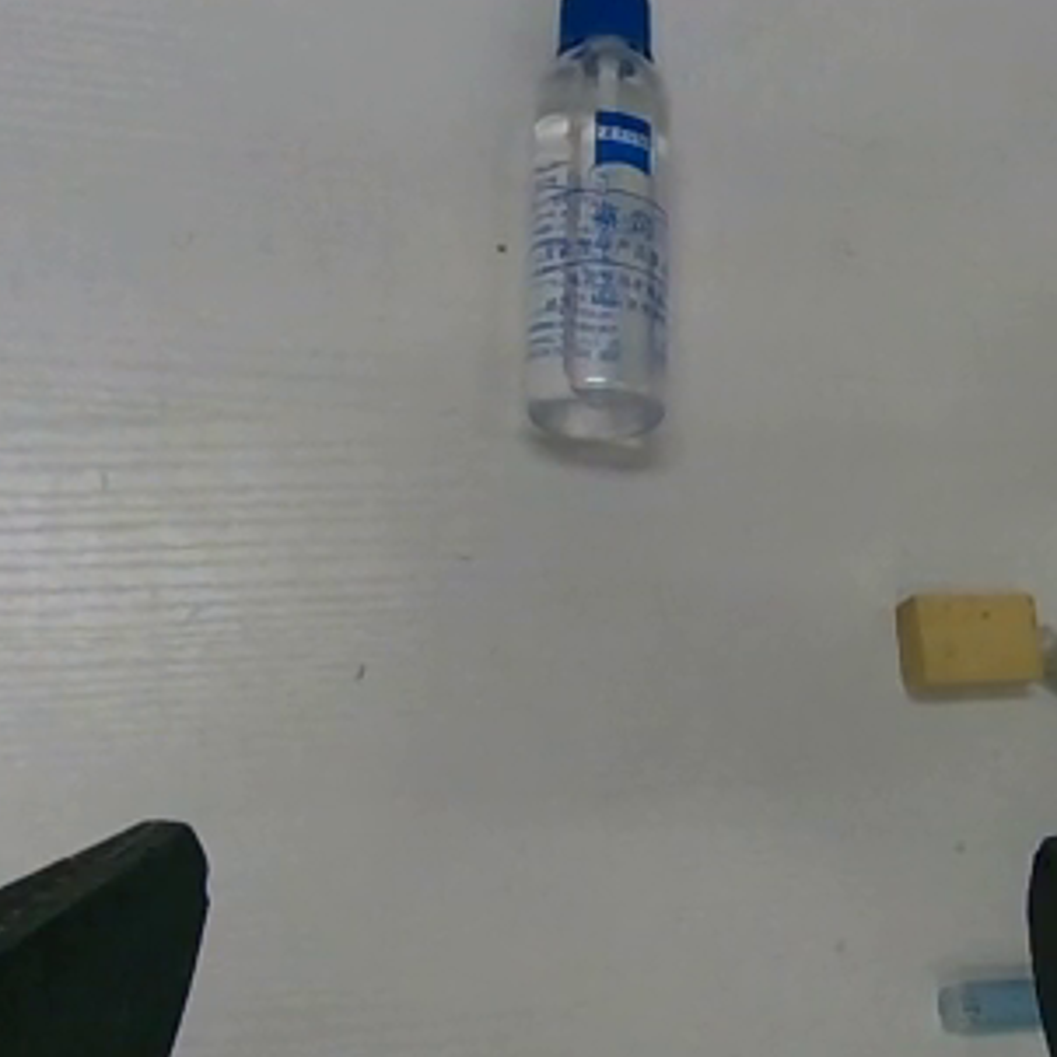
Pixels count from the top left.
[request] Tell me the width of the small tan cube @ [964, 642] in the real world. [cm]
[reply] That'd be about 2.5 cm.
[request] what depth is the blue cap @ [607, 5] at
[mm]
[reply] About 321 mm.
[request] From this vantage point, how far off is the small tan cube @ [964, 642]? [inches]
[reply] The depth is 13.0 in.
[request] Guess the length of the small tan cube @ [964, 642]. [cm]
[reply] I'd say 3.5 cm.
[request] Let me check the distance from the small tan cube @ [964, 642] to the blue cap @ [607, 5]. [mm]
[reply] roughly 173 mm
